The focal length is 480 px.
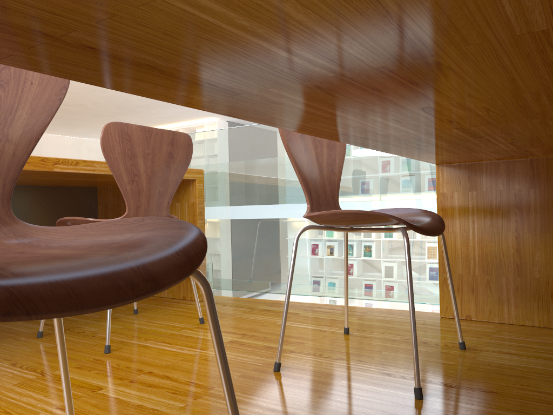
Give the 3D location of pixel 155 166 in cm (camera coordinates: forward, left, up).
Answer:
(159, 40, 14)

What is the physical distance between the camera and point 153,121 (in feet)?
33.1

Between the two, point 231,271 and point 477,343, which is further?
point 231,271

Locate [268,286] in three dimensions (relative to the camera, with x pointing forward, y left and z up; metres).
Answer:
(2.16, 0.04, -0.35)

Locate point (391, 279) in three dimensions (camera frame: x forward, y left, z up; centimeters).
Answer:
(189, -45, -28)

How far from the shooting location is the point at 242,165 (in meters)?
2.22

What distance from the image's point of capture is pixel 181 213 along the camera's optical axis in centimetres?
224

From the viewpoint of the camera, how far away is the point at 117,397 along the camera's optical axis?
1.06 metres

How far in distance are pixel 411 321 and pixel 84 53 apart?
2.81 ft

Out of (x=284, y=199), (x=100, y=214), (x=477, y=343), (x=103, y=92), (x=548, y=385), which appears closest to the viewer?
(x=548, y=385)

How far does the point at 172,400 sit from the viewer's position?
1044 mm

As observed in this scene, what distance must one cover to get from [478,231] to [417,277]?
301 millimetres

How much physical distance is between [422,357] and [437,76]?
945 mm

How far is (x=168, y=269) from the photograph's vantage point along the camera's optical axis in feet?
1.49

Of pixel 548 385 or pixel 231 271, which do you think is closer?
pixel 548 385

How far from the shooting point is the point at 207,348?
1.43m

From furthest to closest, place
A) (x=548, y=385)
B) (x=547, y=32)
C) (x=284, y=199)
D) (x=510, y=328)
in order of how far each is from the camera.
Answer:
(x=284, y=199) → (x=510, y=328) → (x=548, y=385) → (x=547, y=32)

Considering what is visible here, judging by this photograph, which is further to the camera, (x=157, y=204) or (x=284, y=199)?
(x=284, y=199)

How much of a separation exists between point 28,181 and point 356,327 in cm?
146

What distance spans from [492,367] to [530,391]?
16 centimetres

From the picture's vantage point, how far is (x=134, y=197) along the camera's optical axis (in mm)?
1547

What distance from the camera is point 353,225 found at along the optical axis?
3.85 feet

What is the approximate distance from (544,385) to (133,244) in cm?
99
